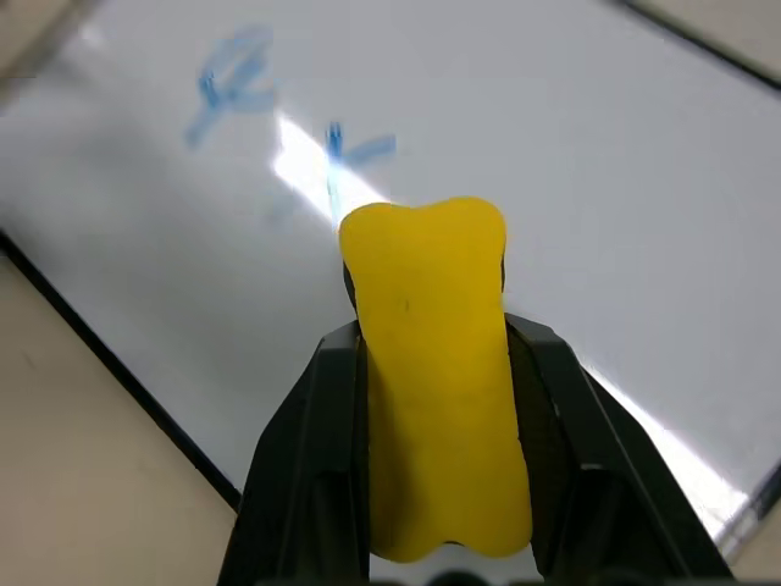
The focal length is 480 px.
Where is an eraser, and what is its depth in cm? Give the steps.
Location: (432, 368)
Edge pixels: (420, 206), (451, 543)
Size in the image = sqrt((451 - 420)^2 + (543 - 206)^2) = 338 px
Real size: about 6.2 cm
Depth = focal length * real size / size in the image = 480 * 6.2 / 338 = 8.8 cm
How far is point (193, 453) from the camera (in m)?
0.151
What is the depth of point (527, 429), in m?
0.078
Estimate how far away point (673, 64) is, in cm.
16.3
